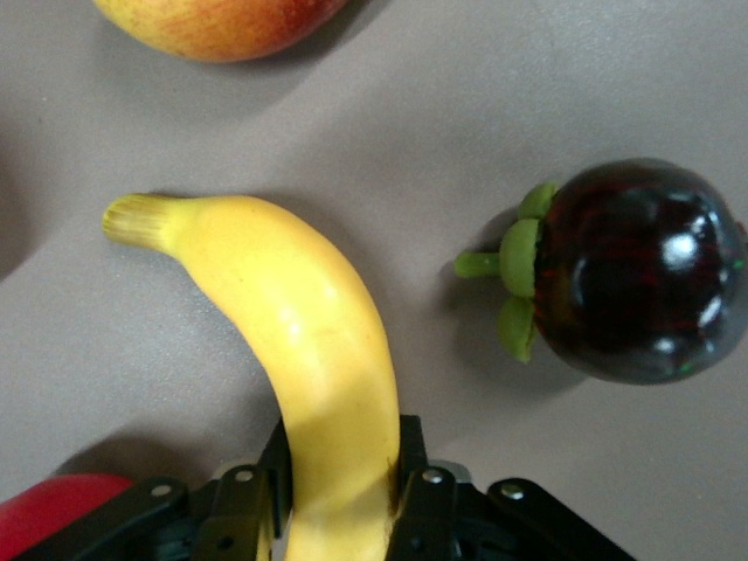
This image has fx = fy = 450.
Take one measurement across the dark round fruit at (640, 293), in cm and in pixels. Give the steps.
True span ~ 5.9 cm
Endpoints: (640, 159), (640, 383)
Span in the image = 383 - 159 = 224 px
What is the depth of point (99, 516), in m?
0.100
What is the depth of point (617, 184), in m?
0.114
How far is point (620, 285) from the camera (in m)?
0.108
